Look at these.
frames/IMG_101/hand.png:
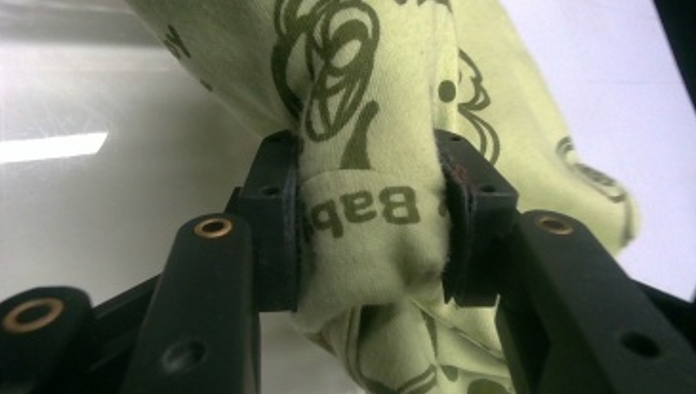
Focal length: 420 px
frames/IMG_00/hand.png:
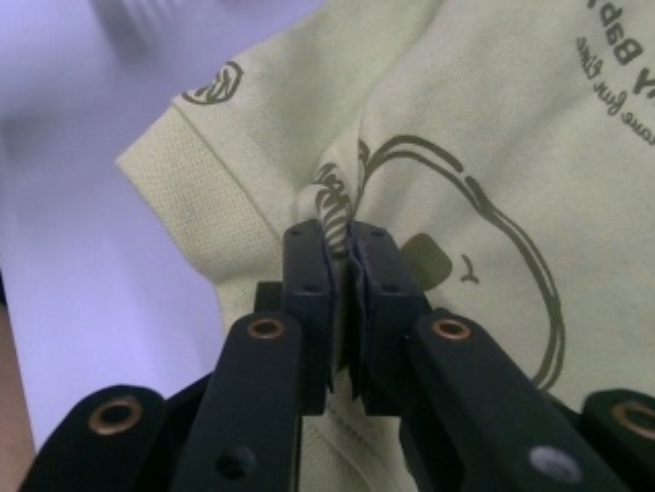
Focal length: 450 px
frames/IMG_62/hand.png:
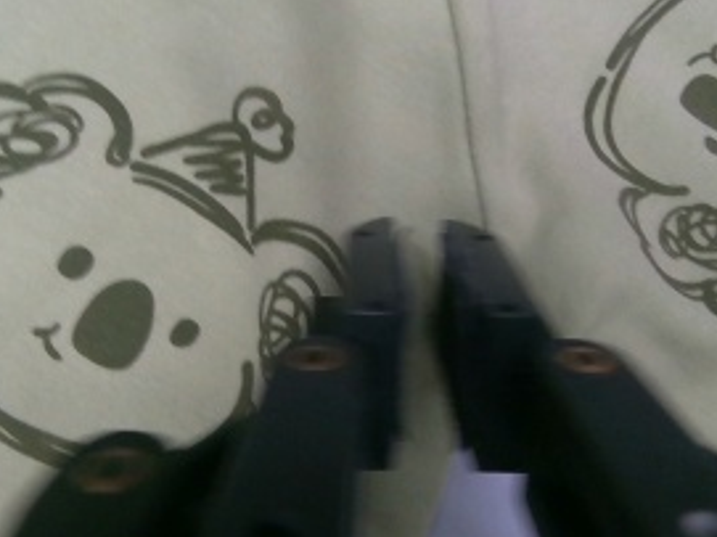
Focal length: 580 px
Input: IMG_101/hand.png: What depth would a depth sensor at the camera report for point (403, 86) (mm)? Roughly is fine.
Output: 88
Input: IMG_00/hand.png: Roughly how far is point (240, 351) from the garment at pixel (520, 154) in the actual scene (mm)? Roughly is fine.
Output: 134
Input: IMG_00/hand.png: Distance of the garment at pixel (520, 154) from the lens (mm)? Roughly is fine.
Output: 161
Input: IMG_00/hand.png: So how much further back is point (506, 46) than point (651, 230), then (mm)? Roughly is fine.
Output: 30
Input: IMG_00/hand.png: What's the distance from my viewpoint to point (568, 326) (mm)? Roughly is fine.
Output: 133
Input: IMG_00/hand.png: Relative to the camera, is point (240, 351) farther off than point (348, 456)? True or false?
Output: false
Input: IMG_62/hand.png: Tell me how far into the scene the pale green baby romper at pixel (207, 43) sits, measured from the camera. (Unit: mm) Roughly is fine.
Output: 116
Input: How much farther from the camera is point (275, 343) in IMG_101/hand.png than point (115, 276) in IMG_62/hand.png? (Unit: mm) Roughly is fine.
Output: 83
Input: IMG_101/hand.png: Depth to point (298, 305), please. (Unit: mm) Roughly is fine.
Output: 90
